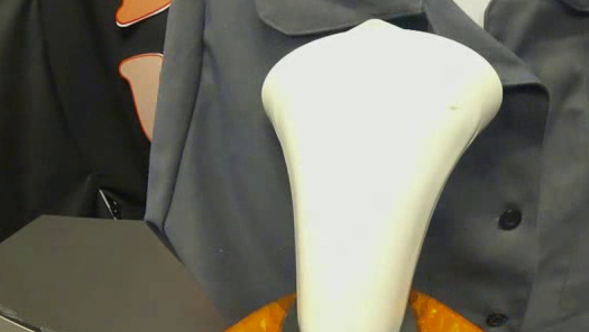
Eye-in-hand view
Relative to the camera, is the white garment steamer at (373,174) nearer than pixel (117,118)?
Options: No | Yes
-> Yes
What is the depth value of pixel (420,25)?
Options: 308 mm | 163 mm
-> 163 mm
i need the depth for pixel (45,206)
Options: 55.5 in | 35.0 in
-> 35.0 in
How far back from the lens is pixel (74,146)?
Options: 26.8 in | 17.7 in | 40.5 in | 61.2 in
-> 40.5 in
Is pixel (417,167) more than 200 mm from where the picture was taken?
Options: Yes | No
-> No
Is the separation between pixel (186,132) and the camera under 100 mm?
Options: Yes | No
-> No
